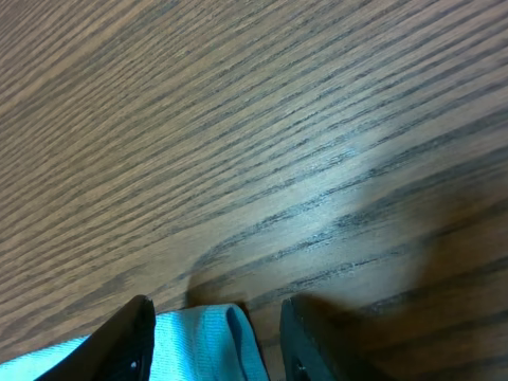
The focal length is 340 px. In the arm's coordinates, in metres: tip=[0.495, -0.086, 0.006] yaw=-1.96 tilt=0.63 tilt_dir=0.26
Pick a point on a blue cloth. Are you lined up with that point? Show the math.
Blue cloth: at (205, 349)
Where the gripper would land, going straight down: (230, 305)
Offset right in the picture ≈ -0.007 m
Offset up in the picture ≈ -0.014 m
Picture right, in the arm's axes = (cos(yaw), sin(yaw)) = (cos(-1.96), sin(-1.96)) = (-0.379, -0.925)
Picture up, in the arm's axes = (-sin(yaw), cos(yaw)) = (0.925, -0.379)
Move = offset right × picture right + offset up × picture up = -0.007 × (-0.379, -0.925) + (-0.014) × (0.925, -0.379) = (-0.010, 0.012) m
New position = tip + move = (0.495, -0.086) + (-0.010, 0.012) = (0.485, -0.074) m
Distance to move = √((-0.010)² + 0.012²) = 0.016 m
Lined up (within 0.02 m)? 0.016 < 0.02, so yes
